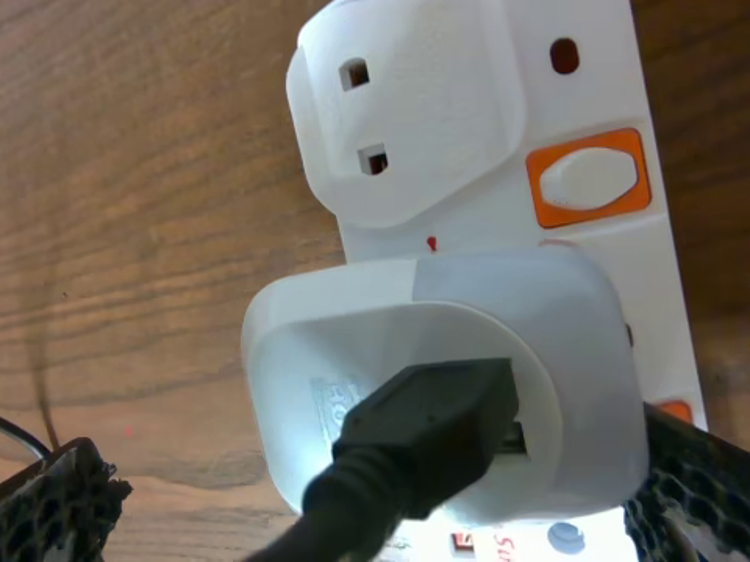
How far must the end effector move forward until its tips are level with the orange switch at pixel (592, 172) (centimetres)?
2.4 centimetres

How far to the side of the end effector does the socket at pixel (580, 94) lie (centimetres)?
4.5 centimetres right

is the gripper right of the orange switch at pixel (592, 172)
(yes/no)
no

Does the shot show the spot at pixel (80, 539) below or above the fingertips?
below

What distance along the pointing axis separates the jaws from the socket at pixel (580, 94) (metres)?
0.028 metres

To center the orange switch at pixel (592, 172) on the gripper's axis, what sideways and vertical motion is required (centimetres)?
4.8 centimetres right; 5.0 centimetres up

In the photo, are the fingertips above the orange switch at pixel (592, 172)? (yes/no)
no

